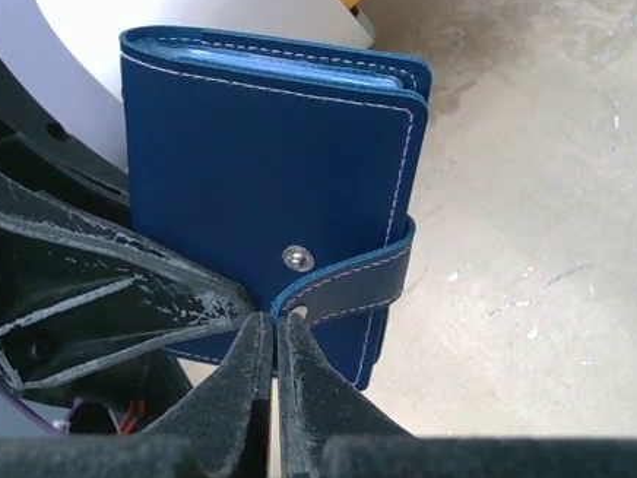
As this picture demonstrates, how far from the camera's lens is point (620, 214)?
0.419 meters

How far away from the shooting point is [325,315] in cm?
15.9

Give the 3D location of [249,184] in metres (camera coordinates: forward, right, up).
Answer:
(0.162, -0.018, 0.014)

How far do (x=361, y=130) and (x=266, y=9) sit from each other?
329mm

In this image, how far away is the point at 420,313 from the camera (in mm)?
470

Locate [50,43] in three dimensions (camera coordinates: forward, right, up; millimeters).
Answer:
(676, -291, 212)

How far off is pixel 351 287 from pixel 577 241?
12.34 inches

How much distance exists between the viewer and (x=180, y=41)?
0.153 m

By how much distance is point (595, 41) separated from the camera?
0.478m

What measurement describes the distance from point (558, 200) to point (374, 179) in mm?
328

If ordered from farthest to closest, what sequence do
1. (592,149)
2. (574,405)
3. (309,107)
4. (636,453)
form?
1. (592,149)
2. (574,405)
3. (309,107)
4. (636,453)

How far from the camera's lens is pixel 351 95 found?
14.5 centimetres

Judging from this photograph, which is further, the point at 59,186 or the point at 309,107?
the point at 59,186

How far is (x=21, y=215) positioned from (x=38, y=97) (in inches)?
23.72

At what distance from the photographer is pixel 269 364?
109mm

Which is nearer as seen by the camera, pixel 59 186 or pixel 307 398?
pixel 307 398

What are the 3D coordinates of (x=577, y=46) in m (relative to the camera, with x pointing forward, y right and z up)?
(0.485, 0.192, 0.143)

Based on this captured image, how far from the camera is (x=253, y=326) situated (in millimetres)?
129

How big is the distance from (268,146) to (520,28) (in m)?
0.427

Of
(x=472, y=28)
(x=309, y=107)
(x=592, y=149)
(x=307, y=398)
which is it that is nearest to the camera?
(x=307, y=398)

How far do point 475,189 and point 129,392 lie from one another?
13.62 inches

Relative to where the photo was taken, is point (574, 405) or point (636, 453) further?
point (574, 405)

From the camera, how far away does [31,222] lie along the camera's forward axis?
16.7 cm
